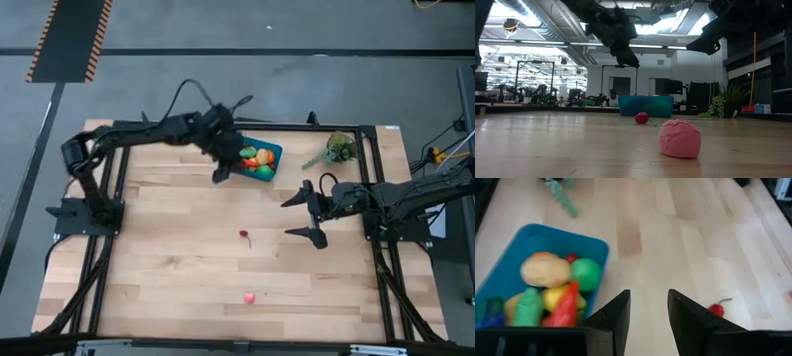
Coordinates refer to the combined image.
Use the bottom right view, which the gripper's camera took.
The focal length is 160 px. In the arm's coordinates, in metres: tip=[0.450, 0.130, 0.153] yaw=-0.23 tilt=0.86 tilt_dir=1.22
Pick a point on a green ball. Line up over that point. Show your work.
Green ball: pixel (586, 274)
Spot straight below the gripper: (628, 329)
Gap right in the picture ≈ -0.065 m
Gap up in the picture ≈ 0.065 m
Picture right, in the arm's axes = (cos(yaw), sin(yaw)) = (cos(-0.23), sin(-0.23)) = (0.974, -0.228)
Picture up, in the arm's axes = (-sin(yaw), cos(yaw)) = (0.228, 0.974)
Move = gap right · picture right + gap up · picture up = -0.065 · (0.974, -0.228) + 0.065 · (0.228, 0.974) = (-0.048, 0.078) m
Goal = tip + move = (0.450, 0.130) + (-0.048, 0.078) = (0.402, 0.208) m
Distance to move = √((-0.048)² + 0.078²) = 0.092 m
Lined up to begin with (within 0.02 m)? 0.092 ≥ 0.02, so no
